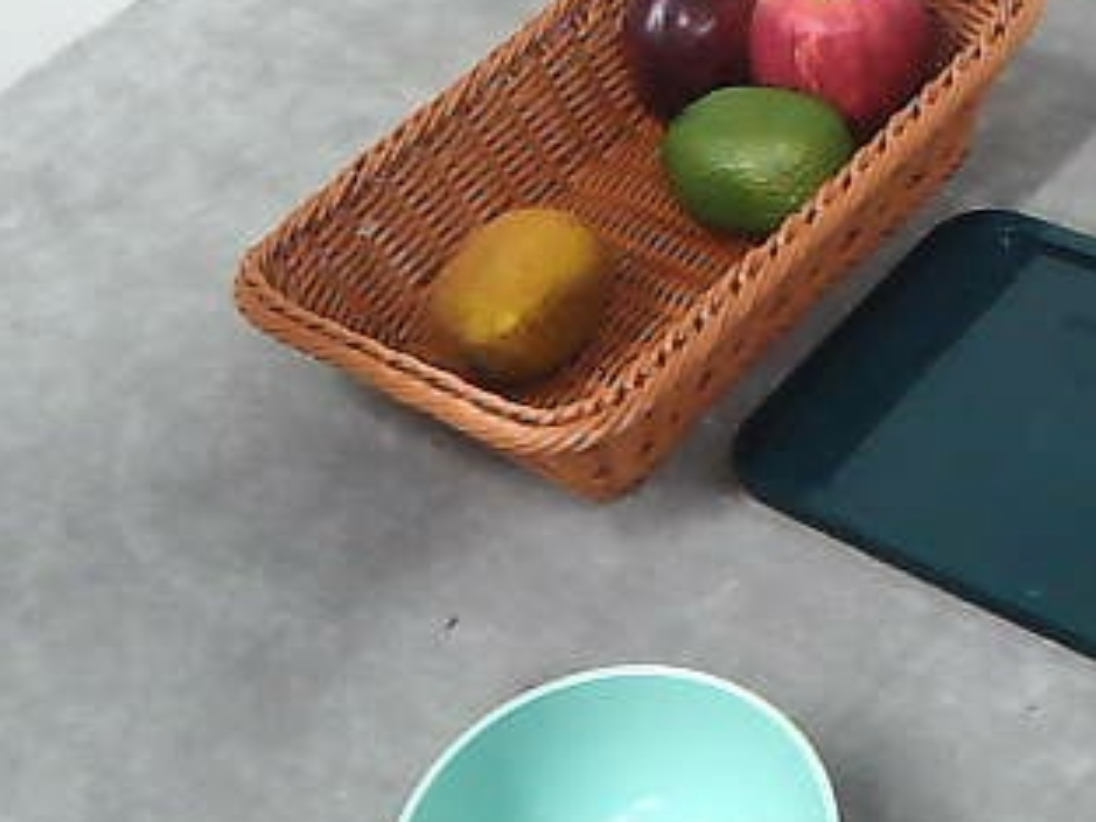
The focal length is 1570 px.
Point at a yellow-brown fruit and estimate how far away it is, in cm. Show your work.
Position in the image: (523, 295)
Edges: (444, 266), (597, 317)
Size in pixels = sqrt((597 - 444)**2 + (317 - 266)**2) = 161 px
Physical size ~ 5.9 cm
Distance from the camera = focal length * physical size / size in pixels = 1570 * 5.9 / 161 = 57.5 cm
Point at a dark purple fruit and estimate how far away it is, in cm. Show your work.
Position in the image: (688, 26)
Edges: (631, 53), (748, 14)
Size in pixels = sqrt((748 - 631)**2 + (53 - 14)**2) = 123 px
Physical size ~ 4.9 cm
Distance from the camera = focal length * physical size / size in pixels = 1570 * 4.9 / 123 = 62.5 cm
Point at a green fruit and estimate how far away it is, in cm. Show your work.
Position in the image: (758, 148)
Edges: (686, 210), (809, 96)
Size in pixels = sqrt((809 - 686)**2 + (210 - 96)**2) = 168 px
Physical size ~ 6.1 cm
Distance from the camera = focal length * physical size / size in pixels = 1570 * 6.1 / 168 = 57.0 cm
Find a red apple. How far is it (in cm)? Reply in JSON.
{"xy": [838, 19], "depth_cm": 58.5}
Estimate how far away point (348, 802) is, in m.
0.499
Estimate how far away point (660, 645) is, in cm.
51.4
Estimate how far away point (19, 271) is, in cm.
72.2
